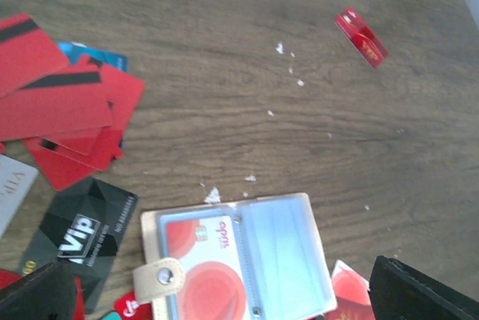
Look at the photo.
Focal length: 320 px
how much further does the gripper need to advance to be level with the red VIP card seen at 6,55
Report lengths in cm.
17.0 cm more.

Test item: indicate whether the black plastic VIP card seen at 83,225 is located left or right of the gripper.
From what I can see, left.

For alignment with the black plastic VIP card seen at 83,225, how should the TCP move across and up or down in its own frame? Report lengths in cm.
You'd move 9.5 cm left and 6.0 cm down.

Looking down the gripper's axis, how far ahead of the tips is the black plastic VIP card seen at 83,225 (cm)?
Approx. 10.9 cm.

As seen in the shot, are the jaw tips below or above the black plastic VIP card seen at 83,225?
In the shot, the jaw tips are below the black plastic VIP card seen at 83,225.

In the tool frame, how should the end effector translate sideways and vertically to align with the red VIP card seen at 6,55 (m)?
Move the gripper 0.157 m left and 0.045 m up.

